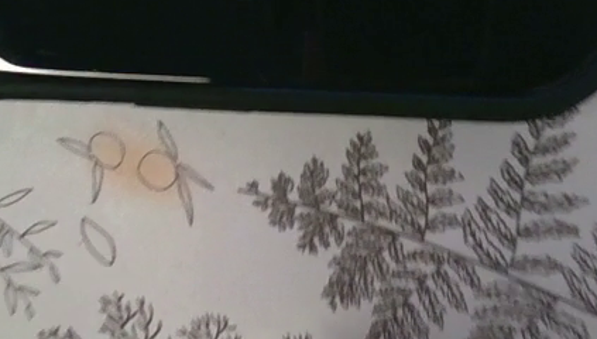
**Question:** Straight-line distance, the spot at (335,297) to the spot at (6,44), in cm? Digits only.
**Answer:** 6.7

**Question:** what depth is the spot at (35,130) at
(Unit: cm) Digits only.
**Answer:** 10.0

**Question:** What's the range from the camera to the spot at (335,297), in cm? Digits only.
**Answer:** 10.2

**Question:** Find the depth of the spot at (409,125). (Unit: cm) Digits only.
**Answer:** 9.3

